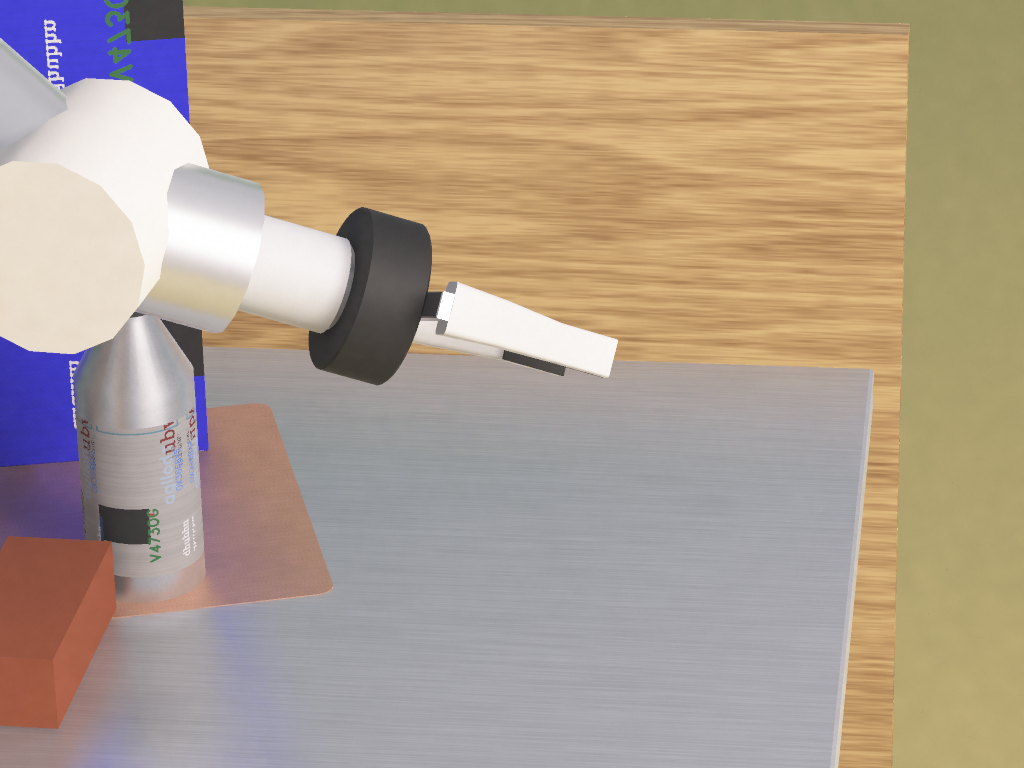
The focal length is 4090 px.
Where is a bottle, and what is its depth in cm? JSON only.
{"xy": [141, 460], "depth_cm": 209.5}
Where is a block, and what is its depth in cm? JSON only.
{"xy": [50, 623], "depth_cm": 203.1}
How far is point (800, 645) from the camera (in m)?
2.077
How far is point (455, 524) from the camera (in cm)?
220.5
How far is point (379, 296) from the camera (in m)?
1.719
